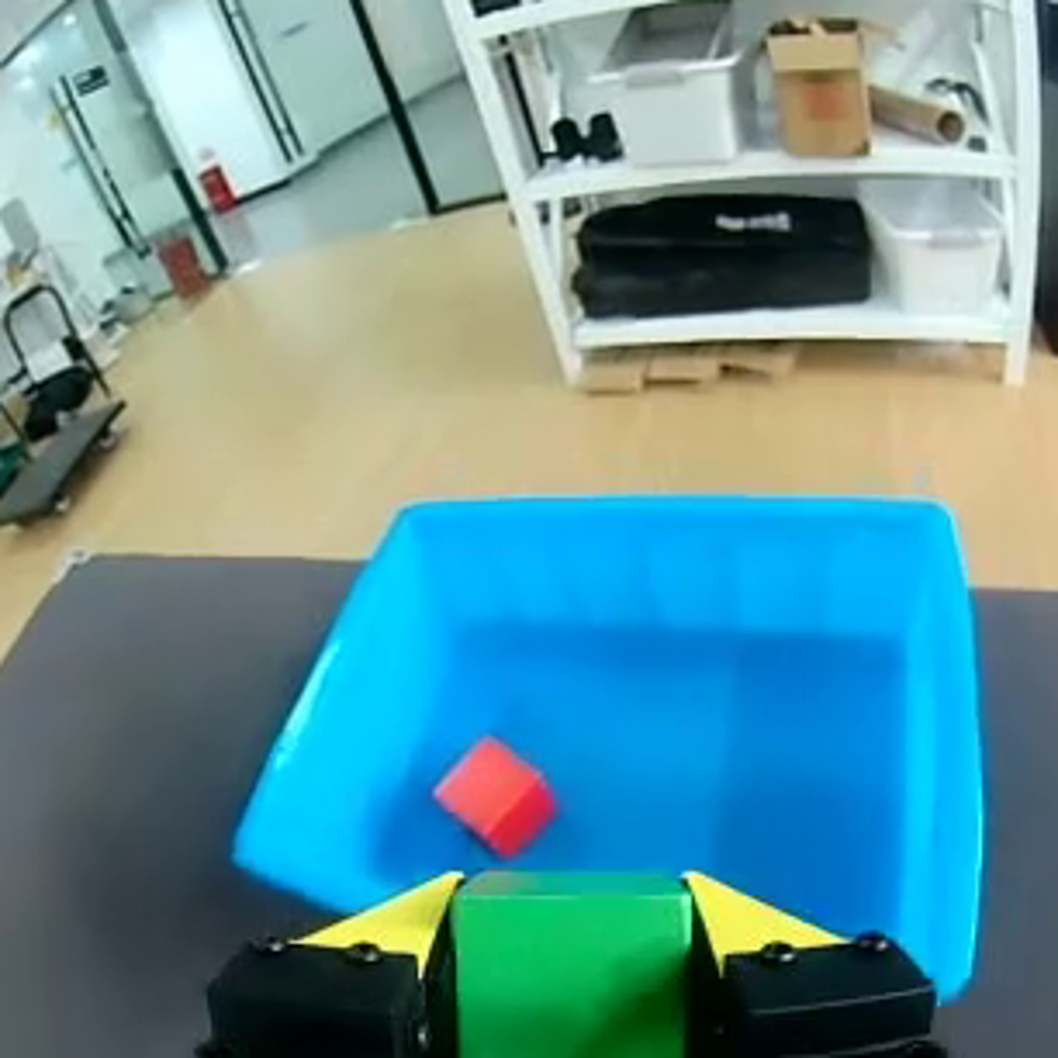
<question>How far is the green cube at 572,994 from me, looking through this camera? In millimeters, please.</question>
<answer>89 mm</answer>
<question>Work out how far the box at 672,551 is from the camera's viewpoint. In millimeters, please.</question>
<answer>285 mm</answer>
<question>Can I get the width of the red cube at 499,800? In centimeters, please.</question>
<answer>4.0 cm</answer>
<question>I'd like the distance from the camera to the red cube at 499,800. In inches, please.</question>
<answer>10.0 in</answer>
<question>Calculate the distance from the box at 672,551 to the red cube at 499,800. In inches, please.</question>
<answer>4.6 in</answer>
